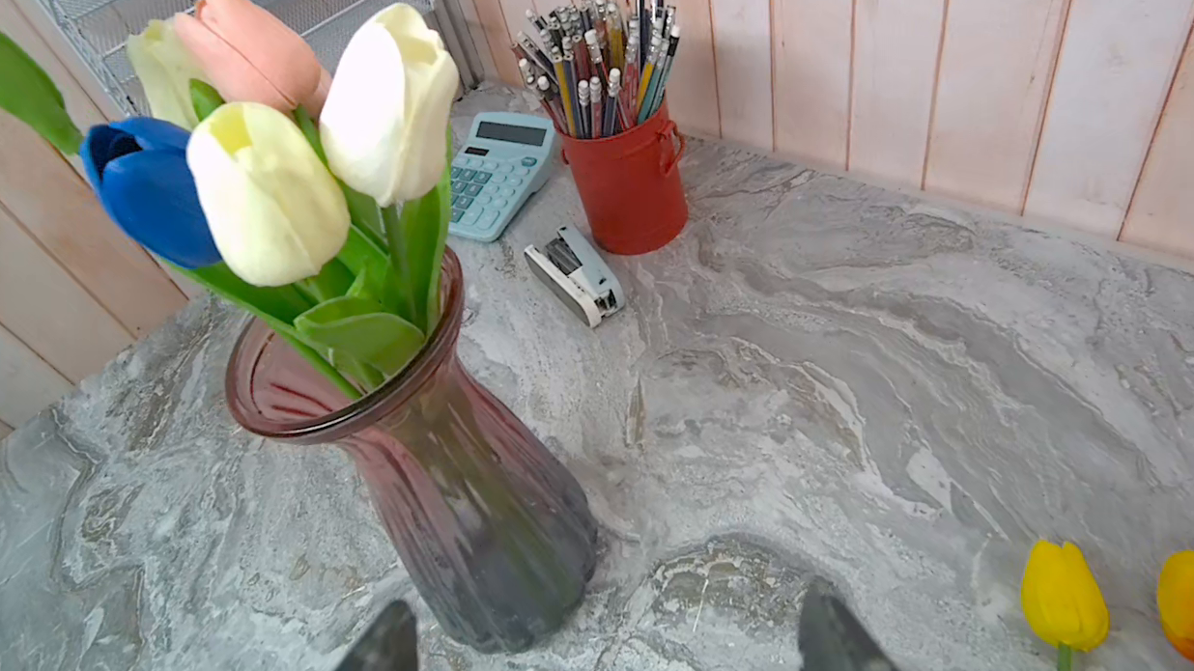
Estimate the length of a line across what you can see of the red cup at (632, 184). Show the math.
Actual size ≈ 8.5 cm
Edge pixels: (581, 198), (679, 172)
Size in pixels = sqrt((679 - 581)^2 + (198 - 172)^2) = 101 px
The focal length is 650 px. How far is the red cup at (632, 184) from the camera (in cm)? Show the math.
Depth = focal length * actual size / size in pixels = 650 * 8.5 / 101 = 54.7 cm
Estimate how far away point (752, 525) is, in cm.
38.4
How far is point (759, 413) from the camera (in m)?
0.435
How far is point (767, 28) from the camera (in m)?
0.591
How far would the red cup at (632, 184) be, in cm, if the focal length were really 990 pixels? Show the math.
Depth = focal length * actual size / size in pixels = 990 * 8.5 / 101 = 83.3 cm
